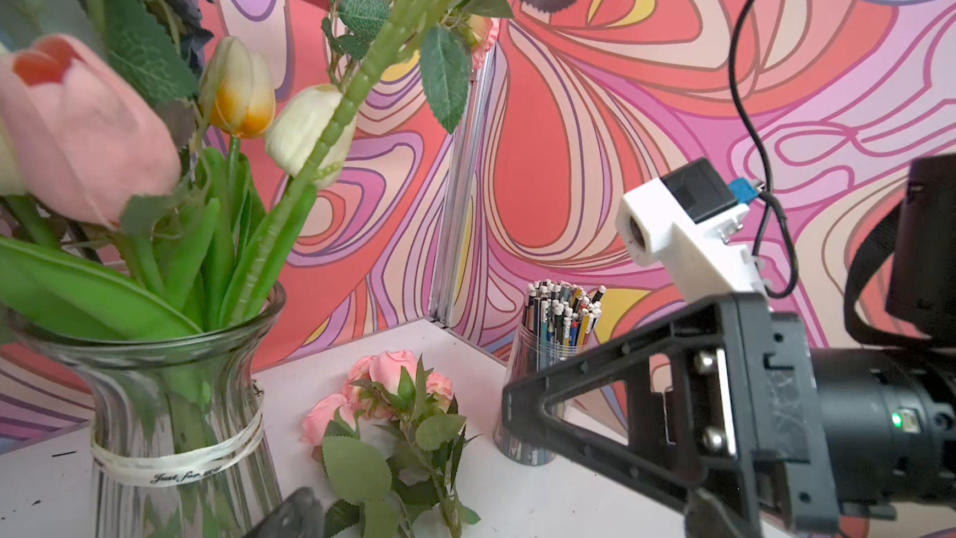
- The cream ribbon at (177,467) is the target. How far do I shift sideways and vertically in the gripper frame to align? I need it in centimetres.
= left: 15, then down: 6
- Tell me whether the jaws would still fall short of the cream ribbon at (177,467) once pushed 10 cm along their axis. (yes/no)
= no
